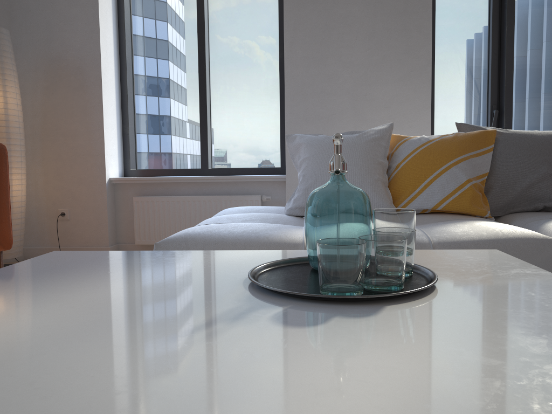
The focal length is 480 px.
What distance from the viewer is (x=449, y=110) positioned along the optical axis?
3.71 m

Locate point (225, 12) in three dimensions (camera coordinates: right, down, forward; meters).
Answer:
(-0.40, -1.53, 3.76)

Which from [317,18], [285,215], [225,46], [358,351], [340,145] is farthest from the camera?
[225,46]

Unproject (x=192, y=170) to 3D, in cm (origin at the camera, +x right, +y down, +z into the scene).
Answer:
(-66, -29, 375)

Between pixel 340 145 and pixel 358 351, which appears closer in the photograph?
pixel 358 351

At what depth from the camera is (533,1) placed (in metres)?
3.61

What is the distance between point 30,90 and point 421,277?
3.42 metres

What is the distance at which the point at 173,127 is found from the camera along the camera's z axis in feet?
12.7

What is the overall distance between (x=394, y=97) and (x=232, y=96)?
4.22ft

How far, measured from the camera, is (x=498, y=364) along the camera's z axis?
476mm

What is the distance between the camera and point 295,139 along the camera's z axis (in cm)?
243

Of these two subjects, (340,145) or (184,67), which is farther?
(184,67)

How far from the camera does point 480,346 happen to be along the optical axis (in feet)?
1.72

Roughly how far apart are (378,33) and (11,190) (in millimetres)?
2600

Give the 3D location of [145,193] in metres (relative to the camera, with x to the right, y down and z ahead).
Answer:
(-0.98, -0.10, 3.60)

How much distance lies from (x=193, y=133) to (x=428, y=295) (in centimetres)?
332

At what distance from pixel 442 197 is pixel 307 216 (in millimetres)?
1315

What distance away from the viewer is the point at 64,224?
11.5 feet

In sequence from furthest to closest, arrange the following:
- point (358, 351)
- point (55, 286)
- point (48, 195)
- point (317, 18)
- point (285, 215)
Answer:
point (48, 195)
point (317, 18)
point (285, 215)
point (55, 286)
point (358, 351)

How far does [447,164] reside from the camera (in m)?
2.09

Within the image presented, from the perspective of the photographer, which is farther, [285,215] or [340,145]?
[285,215]

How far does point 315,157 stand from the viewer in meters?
2.23

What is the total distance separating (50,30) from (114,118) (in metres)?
0.72
